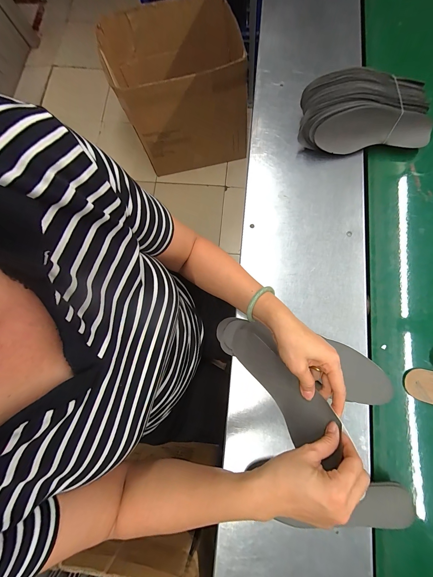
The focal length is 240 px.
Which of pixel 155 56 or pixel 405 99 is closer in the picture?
pixel 405 99

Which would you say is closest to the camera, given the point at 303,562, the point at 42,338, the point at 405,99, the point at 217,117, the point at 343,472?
the point at 42,338

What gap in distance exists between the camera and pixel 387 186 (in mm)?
500

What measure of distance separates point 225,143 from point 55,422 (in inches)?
53.21

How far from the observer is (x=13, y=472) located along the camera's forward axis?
0.189 m

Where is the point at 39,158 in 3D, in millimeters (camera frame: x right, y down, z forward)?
(-129, -96, 192)

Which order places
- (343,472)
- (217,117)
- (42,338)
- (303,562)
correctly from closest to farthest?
(42,338), (343,472), (303,562), (217,117)

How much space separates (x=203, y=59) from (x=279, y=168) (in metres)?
1.084

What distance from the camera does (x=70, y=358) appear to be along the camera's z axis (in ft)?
0.698

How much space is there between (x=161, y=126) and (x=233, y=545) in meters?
1.409

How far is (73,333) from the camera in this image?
0.211 m

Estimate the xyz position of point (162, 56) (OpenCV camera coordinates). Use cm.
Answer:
(-24.7, -110.7, 118.6)

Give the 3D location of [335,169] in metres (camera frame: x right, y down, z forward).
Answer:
(0.260, -0.257, 0.501)

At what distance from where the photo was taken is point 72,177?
0.208 metres

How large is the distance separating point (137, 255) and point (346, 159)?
0.499 metres

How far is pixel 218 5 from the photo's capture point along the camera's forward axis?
103.0cm

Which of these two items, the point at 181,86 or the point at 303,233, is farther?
the point at 181,86

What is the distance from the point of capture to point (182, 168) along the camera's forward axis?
4.449ft

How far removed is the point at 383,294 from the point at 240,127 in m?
1.059

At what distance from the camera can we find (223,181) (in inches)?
54.05

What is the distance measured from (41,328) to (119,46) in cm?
153.1

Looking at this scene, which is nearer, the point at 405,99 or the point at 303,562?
the point at 303,562

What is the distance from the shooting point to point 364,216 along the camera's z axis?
0.477 meters
